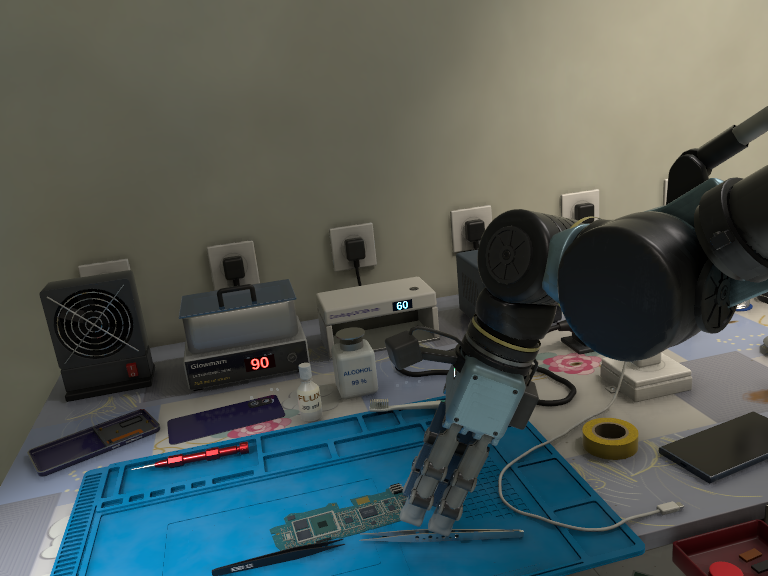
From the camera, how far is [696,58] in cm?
133.8

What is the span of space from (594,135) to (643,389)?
25.24 inches

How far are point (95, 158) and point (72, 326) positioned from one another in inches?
11.29

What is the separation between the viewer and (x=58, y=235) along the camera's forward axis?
1.149 metres

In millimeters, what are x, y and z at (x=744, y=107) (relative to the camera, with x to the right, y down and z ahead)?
(751, -376, 1395)

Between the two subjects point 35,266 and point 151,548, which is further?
point 35,266

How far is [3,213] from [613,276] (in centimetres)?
104.2

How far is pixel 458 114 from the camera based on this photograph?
1.255 meters

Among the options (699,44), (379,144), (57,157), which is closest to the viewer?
(57,157)

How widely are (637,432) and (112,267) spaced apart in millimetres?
892

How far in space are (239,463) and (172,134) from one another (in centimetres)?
60.7

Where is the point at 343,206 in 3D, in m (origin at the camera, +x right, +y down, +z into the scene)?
(-0.076, -0.152, 1.252)

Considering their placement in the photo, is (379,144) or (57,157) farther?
(379,144)

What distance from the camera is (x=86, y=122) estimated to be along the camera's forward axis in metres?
1.110

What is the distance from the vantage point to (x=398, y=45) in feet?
3.919

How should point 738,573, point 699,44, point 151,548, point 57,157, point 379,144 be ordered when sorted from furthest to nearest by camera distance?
point 699,44 > point 379,144 > point 57,157 > point 151,548 > point 738,573

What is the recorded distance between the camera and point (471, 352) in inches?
22.34

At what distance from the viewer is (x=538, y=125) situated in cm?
129.9

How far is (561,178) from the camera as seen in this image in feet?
4.402

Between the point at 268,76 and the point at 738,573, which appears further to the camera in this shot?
the point at 268,76

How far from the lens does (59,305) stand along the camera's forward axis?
103.0 cm

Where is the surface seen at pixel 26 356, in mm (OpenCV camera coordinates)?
(-637, 122, 1192)

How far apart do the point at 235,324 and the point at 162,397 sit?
0.520ft
